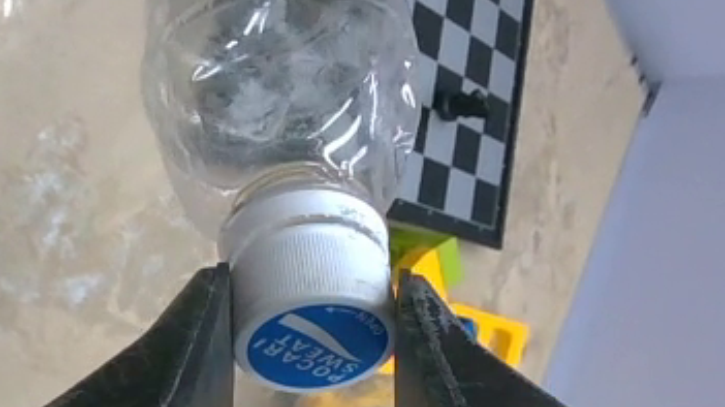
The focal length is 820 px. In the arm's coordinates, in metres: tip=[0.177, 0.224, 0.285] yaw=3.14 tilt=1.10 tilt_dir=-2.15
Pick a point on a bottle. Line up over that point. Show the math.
Bottle: at (281, 48)
Spot straight below the gripper: (316, 291)
Offset right in the picture: about 0.010 m, ignoring height (the point only appears left of the landing spot because of the viewpoint)
Offset up in the picture: about 0.048 m
Picture right, in the arm's axes = (cos(yaw), sin(yaw)) = (cos(3.14), sin(3.14)) = (-1.000, 0.002)
Picture up, in the arm's axes = (-sin(yaw), cos(yaw)) = (-0.002, -1.000)
Move = offset right * picture right + offset up * picture up = 0.010 * (-1.000, 0.002) + 0.048 * (-0.002, -1.000) = (-0.010, -0.048) m
Target = tip + move = (0.177, 0.224) + (-0.010, -0.048) = (0.167, 0.176) m
Length of the move = sqrt((-0.010)^2 + (-0.048)^2) = 0.049 m
Lined up already (within 0.02 m)? 0.049 >= 0.02, so no
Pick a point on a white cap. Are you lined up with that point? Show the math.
White cap: at (304, 253)
Spot straight below the gripper: (316, 291)
Offset right in the picture: about -0.009 m
Offset up in the picture: about 0.009 m
Picture right, in the arm's axes = (cos(yaw), sin(yaw)) = (cos(3.14), sin(3.14)) = (-1.000, 0.002)
Picture up, in the arm's axes = (-sin(yaw), cos(yaw)) = (-0.002, -1.000)
Move = offset right * picture right + offset up * picture up = -0.009 * (-1.000, 0.002) + 0.009 * (-0.002, -1.000) = (0.009, -0.009) m
Target = tip + move = (0.177, 0.224) + (0.009, -0.009) = (0.186, 0.215) m
Length of the move = sqrt(0.009^2 + (-0.009)^2) = 0.013 m
Lined up (within 0.02 m)? 0.013 < 0.02, so yes
